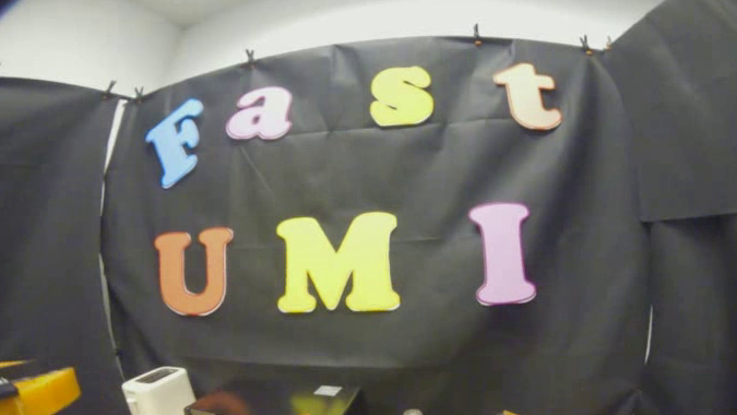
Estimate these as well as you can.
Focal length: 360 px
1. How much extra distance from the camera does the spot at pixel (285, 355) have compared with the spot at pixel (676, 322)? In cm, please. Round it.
31 centimeters
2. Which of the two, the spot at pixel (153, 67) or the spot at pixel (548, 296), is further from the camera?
The spot at pixel (153, 67)
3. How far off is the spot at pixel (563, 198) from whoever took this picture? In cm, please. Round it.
85 centimeters
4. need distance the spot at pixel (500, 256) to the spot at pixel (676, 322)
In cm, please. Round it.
52 centimeters
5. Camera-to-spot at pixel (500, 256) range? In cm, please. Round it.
83 centimeters
